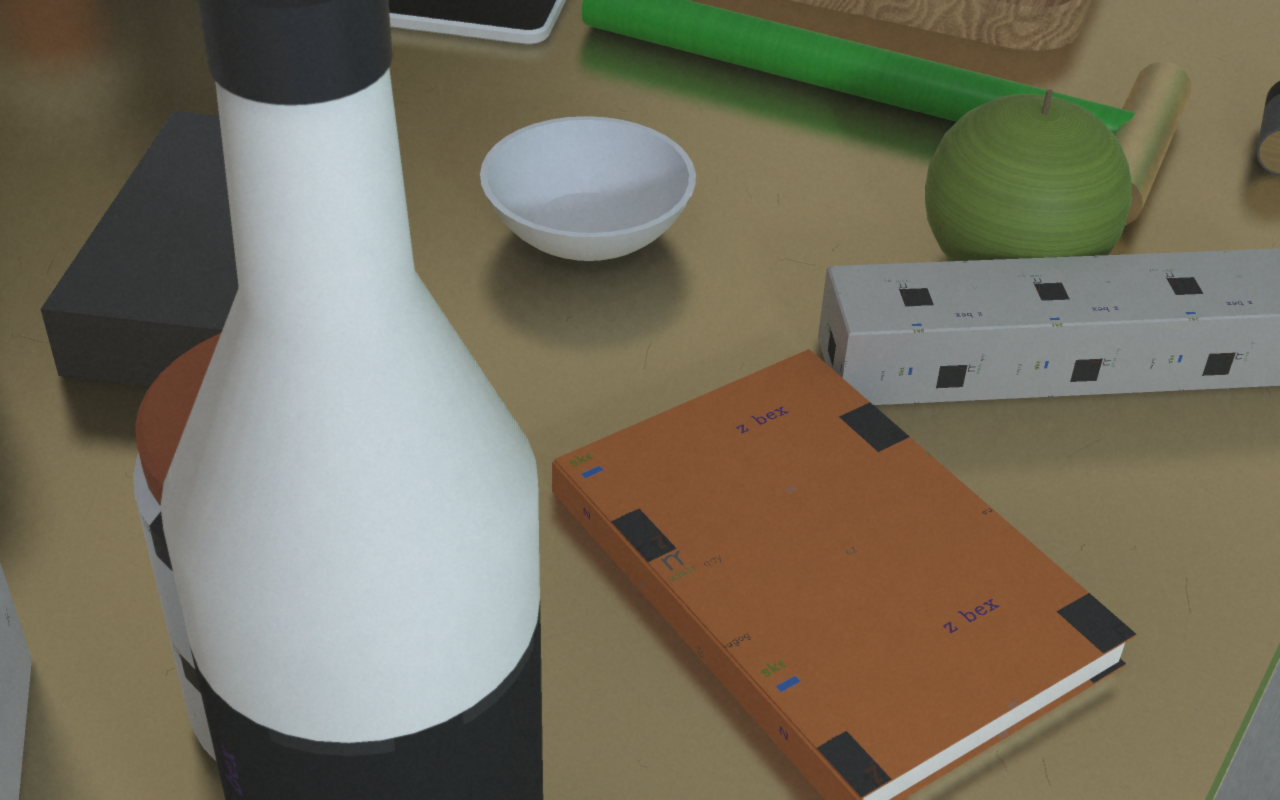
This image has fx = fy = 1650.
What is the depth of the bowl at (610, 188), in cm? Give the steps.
Physical size: about 8.9 cm
Edges: (483, 188), (693, 188)
Apparent size = 693 - 483 = 210 px
Distance from the camera = focal length * physical size / apparent size = 1650 * 8.9 / 210 = 69.9 cm
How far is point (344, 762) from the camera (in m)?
0.336
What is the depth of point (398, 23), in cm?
84.8
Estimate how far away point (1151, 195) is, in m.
0.757
